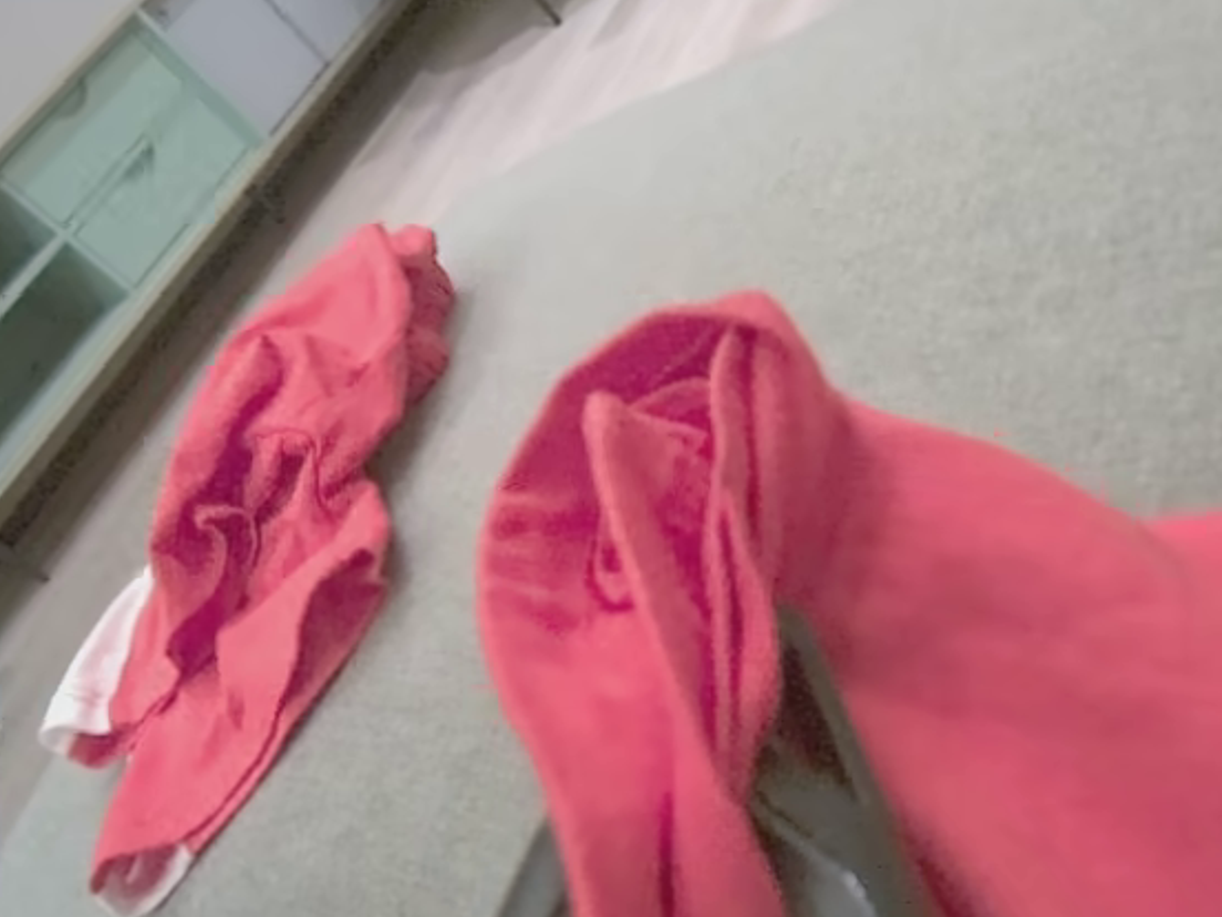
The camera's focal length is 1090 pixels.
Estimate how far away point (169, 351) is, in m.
2.312
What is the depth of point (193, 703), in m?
0.382
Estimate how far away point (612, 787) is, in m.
0.082
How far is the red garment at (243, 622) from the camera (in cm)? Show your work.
Real size ≈ 26.6 cm
Opposite edges: (148, 907), (376, 227)
Apparent size = √((376 - 148)² + (907 - 227)²) = 717 px
Depth = focal length × real size / apparent size = 1090 × 26.6 / 717 = 40.4 cm
